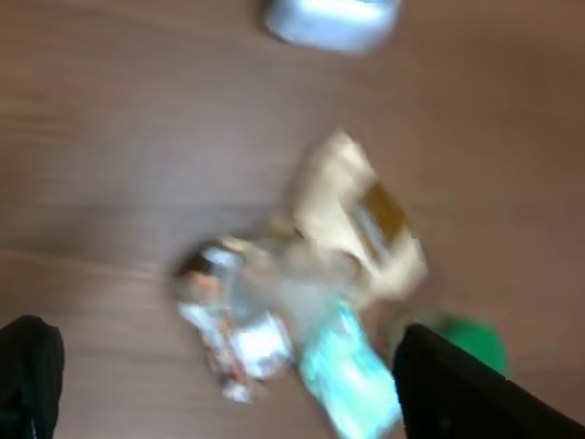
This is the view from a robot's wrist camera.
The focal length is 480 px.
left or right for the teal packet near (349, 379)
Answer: right
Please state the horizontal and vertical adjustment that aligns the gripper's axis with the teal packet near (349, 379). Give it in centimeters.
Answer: right 11.2 centimeters, then down 27.8 centimeters
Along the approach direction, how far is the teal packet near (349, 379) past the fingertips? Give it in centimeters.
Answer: 23.0 centimeters
